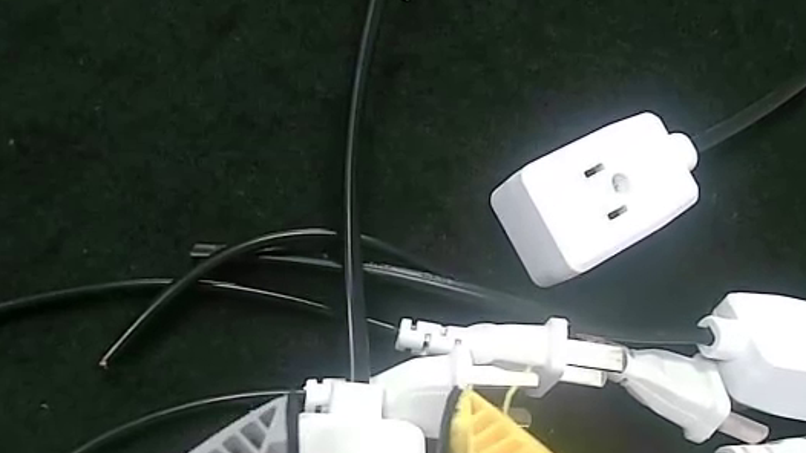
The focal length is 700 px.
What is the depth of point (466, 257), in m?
0.181
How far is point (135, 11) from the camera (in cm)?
17.2
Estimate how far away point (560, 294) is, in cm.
18.5
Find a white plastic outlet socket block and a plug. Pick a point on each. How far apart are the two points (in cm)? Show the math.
White plastic outlet socket block: at (612, 187), depth ≈ 17.5 cm
Plug: at (791, 358), depth ≈ 17.1 cm
Offset across the image ≈ 6.0 cm
Depth offset = 17.5 - 17.1 = 0.4 cm
Straight-line distance = sqrt(offset across the image^2 + depth offset^2) = sqrt(6.0^2 + 0.4^2) = 6.0 cm
